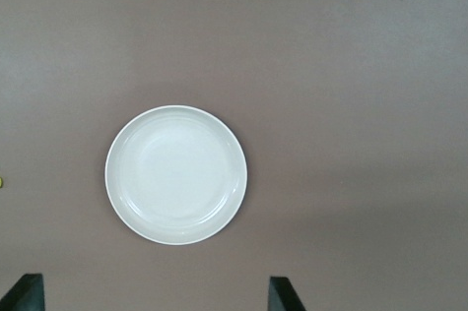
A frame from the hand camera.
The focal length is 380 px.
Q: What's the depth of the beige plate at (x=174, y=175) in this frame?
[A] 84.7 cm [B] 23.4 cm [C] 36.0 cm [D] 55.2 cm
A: D
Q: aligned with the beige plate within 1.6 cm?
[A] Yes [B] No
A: B
